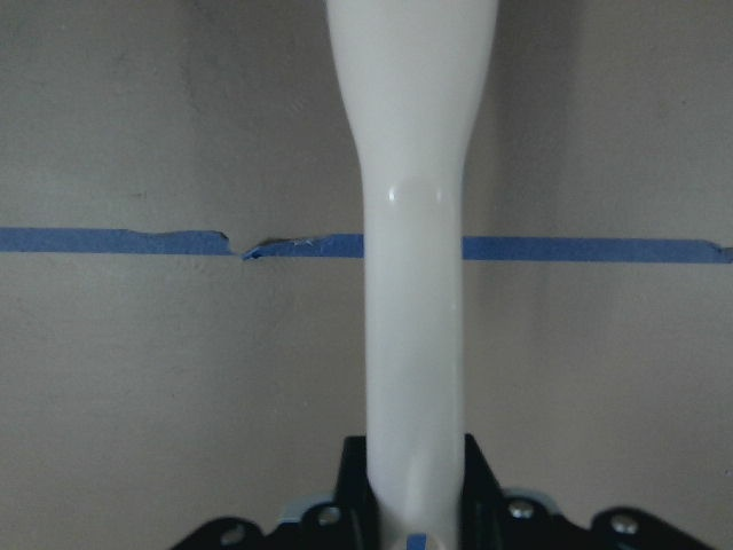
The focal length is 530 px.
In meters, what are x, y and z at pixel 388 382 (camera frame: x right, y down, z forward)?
(0.005, 0.025, 0.126)

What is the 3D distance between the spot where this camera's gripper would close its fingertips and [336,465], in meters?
0.104

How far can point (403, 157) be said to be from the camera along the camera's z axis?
125 mm

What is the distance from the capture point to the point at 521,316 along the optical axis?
0.220m

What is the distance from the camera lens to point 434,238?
127mm

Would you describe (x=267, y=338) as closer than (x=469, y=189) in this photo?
No

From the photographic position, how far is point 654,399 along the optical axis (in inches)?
9.44

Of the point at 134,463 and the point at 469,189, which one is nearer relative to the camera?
the point at 469,189

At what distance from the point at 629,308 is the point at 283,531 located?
0.557ft

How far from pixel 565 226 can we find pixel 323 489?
0.168 metres

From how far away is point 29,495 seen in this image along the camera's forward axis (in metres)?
0.262

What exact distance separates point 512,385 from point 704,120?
127mm

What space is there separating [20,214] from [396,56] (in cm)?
16.0

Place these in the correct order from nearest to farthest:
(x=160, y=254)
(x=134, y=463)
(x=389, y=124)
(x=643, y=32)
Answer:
(x=389, y=124)
(x=643, y=32)
(x=160, y=254)
(x=134, y=463)

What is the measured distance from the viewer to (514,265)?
8.28 inches

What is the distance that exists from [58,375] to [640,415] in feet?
0.857

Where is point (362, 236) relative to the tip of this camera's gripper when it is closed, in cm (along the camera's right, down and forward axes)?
(-1.4, -7.3, 4.5)

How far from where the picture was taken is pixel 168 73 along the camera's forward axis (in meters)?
0.179

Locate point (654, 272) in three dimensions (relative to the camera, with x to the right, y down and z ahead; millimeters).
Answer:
(115, -2, 213)

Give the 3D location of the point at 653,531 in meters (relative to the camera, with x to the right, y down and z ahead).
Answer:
(0.055, 0.049, 0.102)

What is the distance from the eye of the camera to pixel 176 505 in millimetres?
266

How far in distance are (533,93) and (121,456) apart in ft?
0.782

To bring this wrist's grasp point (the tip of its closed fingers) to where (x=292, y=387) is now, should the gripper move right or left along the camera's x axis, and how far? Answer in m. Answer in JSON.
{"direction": "left", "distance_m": 0.046}

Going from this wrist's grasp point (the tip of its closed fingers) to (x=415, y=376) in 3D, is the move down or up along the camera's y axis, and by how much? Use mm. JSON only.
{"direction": "up", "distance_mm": 34}

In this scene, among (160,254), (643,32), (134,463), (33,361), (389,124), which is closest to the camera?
(389,124)

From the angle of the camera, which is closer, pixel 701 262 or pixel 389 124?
pixel 389 124

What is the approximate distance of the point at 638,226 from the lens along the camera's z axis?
204 millimetres
